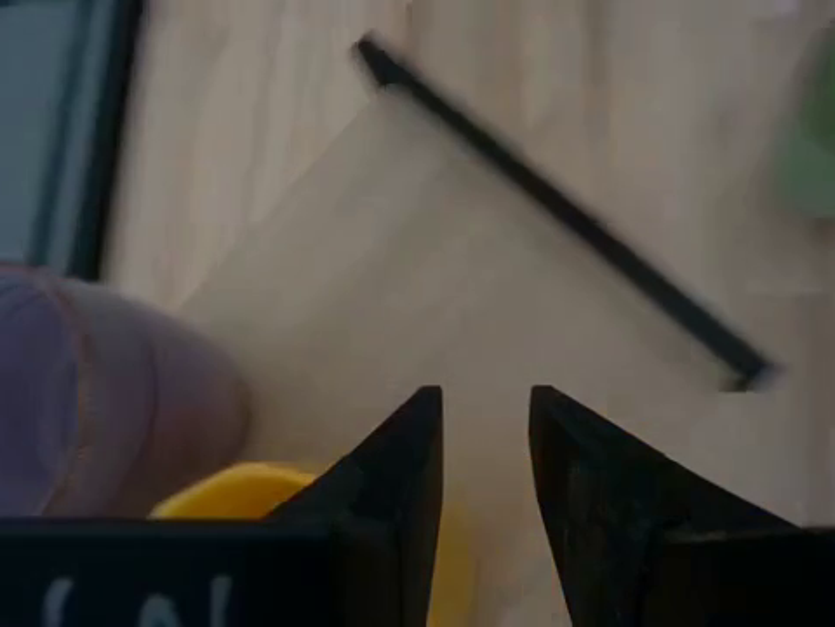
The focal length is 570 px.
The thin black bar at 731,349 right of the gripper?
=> yes
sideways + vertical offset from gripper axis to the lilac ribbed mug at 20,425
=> left by 6.2 in / down by 1.8 in
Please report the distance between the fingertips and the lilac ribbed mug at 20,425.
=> 7.0 in
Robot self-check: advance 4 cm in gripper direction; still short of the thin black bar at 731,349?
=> yes
